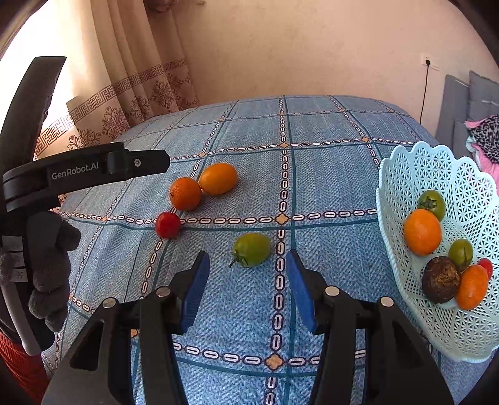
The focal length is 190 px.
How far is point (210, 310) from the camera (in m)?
0.14
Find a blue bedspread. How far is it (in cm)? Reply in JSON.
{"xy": [305, 158], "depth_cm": 23.8}
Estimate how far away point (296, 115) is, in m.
0.33
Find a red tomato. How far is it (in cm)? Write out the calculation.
Position in the image: (167, 226)
Opposite edges: (164, 238), (171, 212)
Size in pixels = √((171 − 164)² + (238 − 212)²) = 27 px
Physical size ≈ 2.7 cm
Distance from the camera = focal length × physical size / size in pixels = 190 × 2.7 / 27 = 19.0 cm
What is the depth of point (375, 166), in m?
0.20
